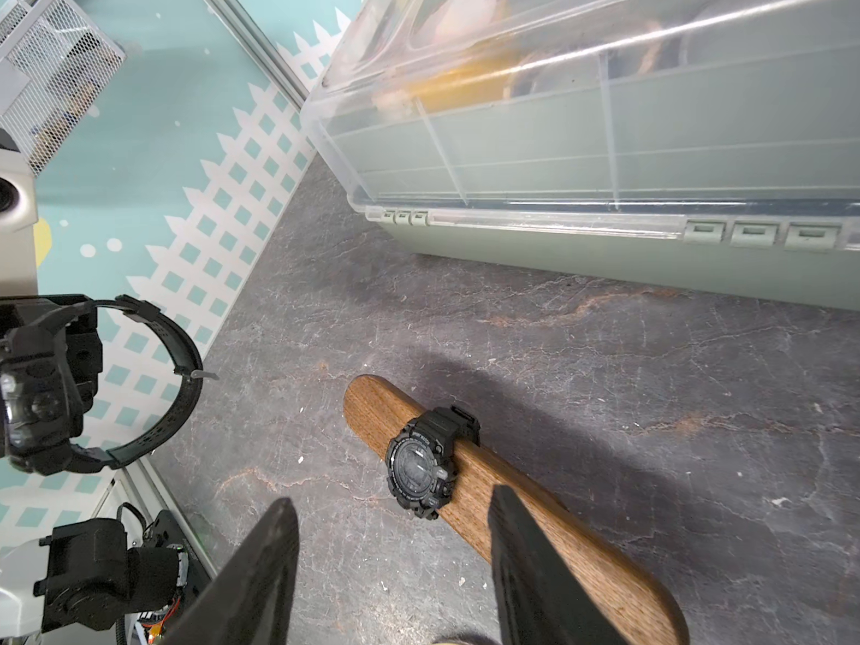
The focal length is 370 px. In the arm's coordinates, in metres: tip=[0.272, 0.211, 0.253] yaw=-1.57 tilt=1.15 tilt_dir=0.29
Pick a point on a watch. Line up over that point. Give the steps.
Watch: at (421, 467)
Where the gripper would land: (569, 567)
Error right in the image ≈ -0.066 m
Error up in the image ≈ 0.052 m
Image right, in the arm's axes = (cos(yaw), sin(yaw)) = (cos(-1.57), sin(-1.57)) = (0.001, -1.000)
Image up, in the arm's axes = (-sin(yaw), cos(yaw)) = (1.000, 0.001)
Move = error right × image right + error up × image up = -0.066 × (0.001, -1.000) + 0.052 × (1.000, 0.001) = (0.052, 0.066) m
Target = tip + move = (0.272, 0.211) + (0.052, 0.066) = (0.324, 0.277) m
Distance to move = √(0.052² + 0.066²) = 0.084 m
Lined up before moving (within 0.02 m)? 0.084 ≥ 0.02, so no
